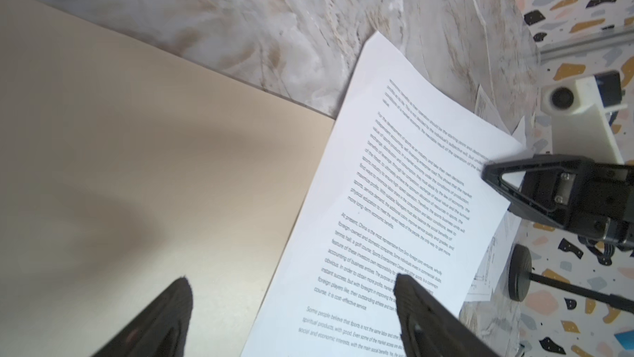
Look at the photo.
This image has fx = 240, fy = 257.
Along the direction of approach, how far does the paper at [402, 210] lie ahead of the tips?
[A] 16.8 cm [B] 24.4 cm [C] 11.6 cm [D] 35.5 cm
C
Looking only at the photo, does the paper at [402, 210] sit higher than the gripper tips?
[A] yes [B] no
A
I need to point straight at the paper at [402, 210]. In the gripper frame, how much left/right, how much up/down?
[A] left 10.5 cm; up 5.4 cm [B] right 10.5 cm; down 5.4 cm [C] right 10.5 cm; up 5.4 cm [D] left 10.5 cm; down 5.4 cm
B
